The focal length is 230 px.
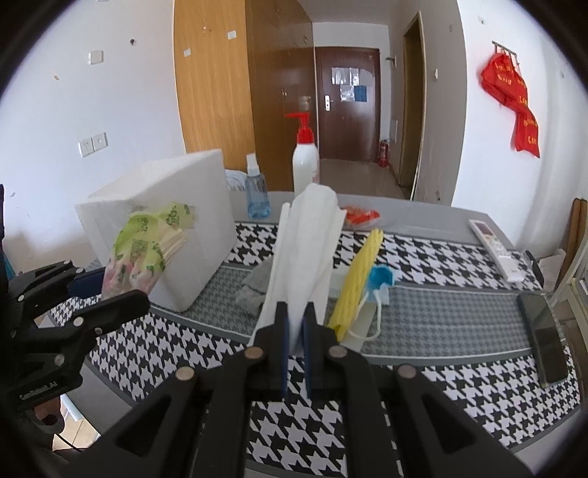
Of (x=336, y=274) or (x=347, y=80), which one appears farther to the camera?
(x=347, y=80)

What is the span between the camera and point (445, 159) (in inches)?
46.40

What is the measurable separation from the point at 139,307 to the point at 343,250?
11.63 inches

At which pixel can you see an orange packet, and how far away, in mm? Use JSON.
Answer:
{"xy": [362, 216], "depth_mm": 385}

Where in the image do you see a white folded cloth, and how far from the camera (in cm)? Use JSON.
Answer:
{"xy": [305, 249], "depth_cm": 13.1}

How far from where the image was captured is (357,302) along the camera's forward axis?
0.607 feet

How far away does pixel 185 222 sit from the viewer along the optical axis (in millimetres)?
158

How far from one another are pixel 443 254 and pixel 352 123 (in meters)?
3.645

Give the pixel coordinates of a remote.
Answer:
(496, 246)

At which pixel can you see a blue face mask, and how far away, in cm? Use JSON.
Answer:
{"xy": [380, 279], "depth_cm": 19.1}

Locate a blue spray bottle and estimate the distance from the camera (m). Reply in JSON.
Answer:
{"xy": [257, 195], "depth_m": 0.423}

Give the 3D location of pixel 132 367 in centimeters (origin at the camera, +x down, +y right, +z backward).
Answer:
(13.9, -19.0, -18.7)

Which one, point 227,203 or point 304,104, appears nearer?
point 227,203

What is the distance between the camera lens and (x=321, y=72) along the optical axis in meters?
2.795

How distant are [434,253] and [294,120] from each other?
7.551 feet

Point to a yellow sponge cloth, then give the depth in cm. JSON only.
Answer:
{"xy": [362, 275], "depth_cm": 20.0}

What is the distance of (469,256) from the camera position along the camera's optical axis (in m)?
0.313

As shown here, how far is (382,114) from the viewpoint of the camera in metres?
2.987

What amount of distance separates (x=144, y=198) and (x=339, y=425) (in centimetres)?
27.1

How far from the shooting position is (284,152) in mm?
1940

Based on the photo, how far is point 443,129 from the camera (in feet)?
3.736

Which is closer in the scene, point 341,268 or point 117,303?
point 117,303

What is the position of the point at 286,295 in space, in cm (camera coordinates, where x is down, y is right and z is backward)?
(2.4, -0.4, -12.0)
